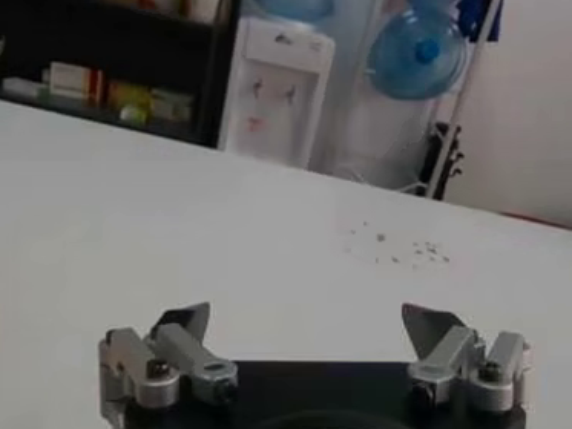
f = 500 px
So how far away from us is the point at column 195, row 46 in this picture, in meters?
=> The depth is 1.821 m.
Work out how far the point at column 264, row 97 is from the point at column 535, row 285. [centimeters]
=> ~119.4 cm
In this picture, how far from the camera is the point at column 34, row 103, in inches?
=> 66.7 in from the camera.
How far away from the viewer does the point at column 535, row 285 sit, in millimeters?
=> The point at column 535, row 285 sits about 512 mm away.
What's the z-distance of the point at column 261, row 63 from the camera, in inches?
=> That's 59.4 in.
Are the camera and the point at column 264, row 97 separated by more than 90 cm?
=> yes
